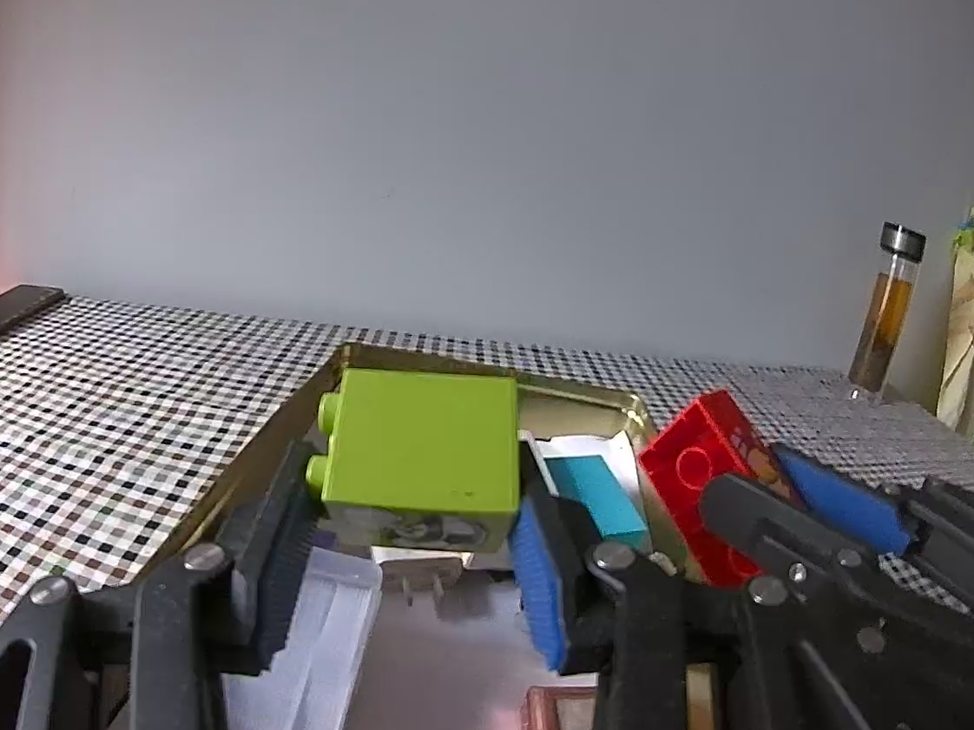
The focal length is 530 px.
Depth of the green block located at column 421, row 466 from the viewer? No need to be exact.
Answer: 10 centimeters
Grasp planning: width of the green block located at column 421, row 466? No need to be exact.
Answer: 4 centimeters
